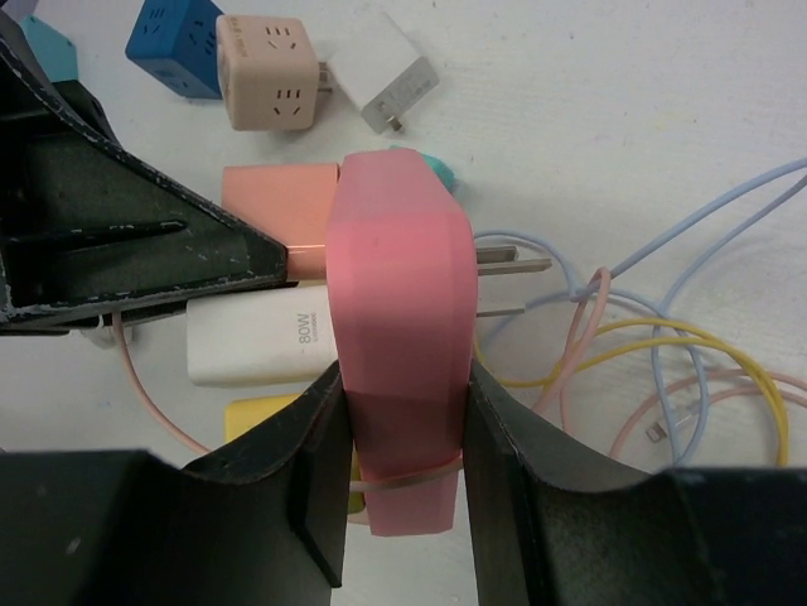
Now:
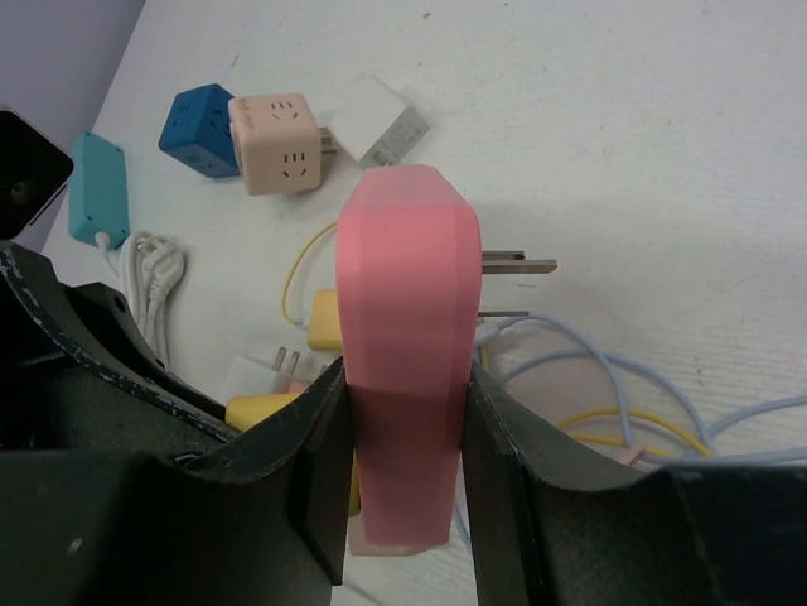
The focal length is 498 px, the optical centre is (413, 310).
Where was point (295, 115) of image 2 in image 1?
[293, 46]
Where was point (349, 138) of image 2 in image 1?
[352, 82]
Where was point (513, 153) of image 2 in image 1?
[528, 125]
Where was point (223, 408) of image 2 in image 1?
moved
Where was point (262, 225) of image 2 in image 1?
[243, 161]
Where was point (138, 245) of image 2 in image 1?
hidden
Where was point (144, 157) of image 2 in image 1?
[101, 57]
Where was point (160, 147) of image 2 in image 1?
[127, 54]
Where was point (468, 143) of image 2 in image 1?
[480, 106]
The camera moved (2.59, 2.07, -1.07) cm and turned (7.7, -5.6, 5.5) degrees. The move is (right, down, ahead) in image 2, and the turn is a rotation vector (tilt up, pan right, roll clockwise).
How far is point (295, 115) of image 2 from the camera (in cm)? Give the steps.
Same point in image 1: (293, 46)
Lens distortion: small
With the camera's turn undone = (293, 46) rotated by (-7.7, 5.6, -5.5) degrees = (329, 140)
Shift in x = 329 − 295 = 34 px
Pixels from centre = 329 − 413 = -84 px
Depth = (focal length × move right − pixels from centre × move ahead) / shift = (498 × 2.59 − (-84) × (-1.07)) / 34 = (1289.82 − 89.88) / 34 = 1199.94 / 34 = 35.3 cm
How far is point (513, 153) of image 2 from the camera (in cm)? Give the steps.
Same point in image 1: (528, 125)
Lens distortion: small
With the camera's turn undone = (528, 125) rotated by (-7.7, 5.6, -5.5) degrees = (560, 182)
Shift in x = 560 − 513 = 47 px
Pixels from centre = 560 − 413 = 147 px
Depth = (focal length × move right − pixels from centre × move ahead) / shift = (498 × 2.59 − 147 × (-1.07)) / 47 = (1289.82 − (-157.29)) / 47 = 1447.11 / 47 = 30.8 cm
